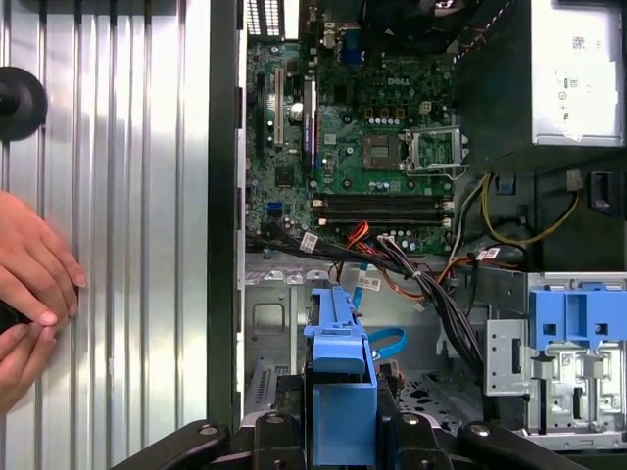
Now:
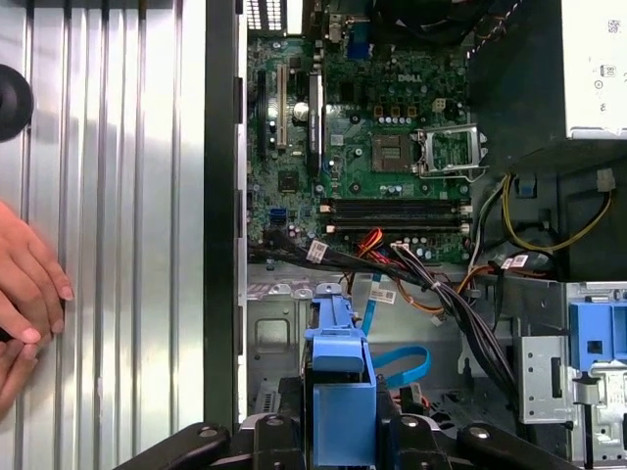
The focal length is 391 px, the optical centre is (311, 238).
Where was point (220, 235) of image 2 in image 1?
[222, 228]
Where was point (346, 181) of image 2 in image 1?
[338, 177]
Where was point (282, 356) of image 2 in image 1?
[277, 338]
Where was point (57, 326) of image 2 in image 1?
[72, 310]
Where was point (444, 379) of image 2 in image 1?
[425, 360]
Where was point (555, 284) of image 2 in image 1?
[519, 274]
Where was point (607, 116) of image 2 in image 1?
[570, 124]
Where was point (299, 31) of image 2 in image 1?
[296, 36]
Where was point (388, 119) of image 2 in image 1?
[378, 120]
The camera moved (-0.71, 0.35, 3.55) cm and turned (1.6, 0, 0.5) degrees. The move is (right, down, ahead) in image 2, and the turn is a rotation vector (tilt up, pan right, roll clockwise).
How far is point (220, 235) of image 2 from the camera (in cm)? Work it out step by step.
Same point in image 1: (222, 228)
Lens distortion: small
Without the rotation = (222, 228) rotated by (-1.6, 0, -0.5) degrees = (222, 240)
Shift in y = 240 - 235 = 5 px, too small to triangulate
Depth ≈ 24.8 cm
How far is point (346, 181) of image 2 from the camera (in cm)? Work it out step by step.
Same point in image 1: (338, 177)
Lens distortion: small
Without the rotation = (338, 177) rotated by (-1.6, 0, -0.5) degrees = (337, 188)
Shift in x = 337 - 346 = -9 px, too small to triangulate
Depth ≈ 41.4 cm
